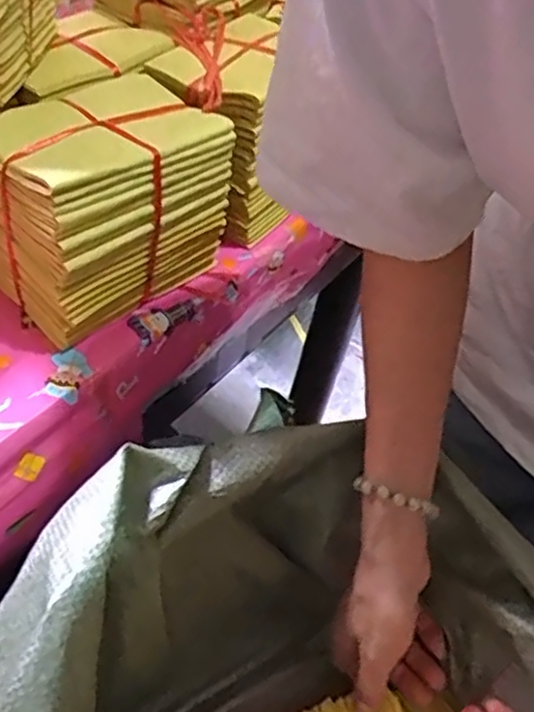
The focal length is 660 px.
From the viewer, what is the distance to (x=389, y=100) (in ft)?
1.06

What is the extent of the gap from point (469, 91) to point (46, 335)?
1.099 ft

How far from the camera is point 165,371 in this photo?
54.3 cm

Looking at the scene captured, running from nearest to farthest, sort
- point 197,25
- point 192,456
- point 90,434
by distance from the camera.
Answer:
point 192,456 → point 90,434 → point 197,25

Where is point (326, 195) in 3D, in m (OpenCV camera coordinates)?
(0.035, -0.096, 0.390)

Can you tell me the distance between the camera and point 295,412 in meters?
1.14

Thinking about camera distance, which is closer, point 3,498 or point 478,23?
point 478,23

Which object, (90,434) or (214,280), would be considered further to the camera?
(214,280)

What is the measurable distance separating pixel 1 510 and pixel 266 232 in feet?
1.05

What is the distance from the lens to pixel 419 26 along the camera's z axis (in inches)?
11.07

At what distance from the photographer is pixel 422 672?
0.50 metres

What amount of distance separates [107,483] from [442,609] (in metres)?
0.28

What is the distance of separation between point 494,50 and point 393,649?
36.8 cm

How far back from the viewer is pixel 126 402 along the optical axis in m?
0.51

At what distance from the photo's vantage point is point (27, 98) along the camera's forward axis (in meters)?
0.47

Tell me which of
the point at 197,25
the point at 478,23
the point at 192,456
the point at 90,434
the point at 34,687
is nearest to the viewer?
the point at 478,23

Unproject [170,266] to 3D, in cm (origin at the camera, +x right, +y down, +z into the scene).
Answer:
(-7.7, -7.2, 51.1)

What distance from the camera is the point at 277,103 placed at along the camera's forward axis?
0.37 m

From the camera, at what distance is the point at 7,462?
16.89 inches

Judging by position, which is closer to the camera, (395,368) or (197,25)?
(395,368)

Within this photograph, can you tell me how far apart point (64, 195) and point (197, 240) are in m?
0.15

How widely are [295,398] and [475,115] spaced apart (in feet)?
2.78

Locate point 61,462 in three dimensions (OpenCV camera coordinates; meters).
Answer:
(-0.151, 0.077, 0.475)
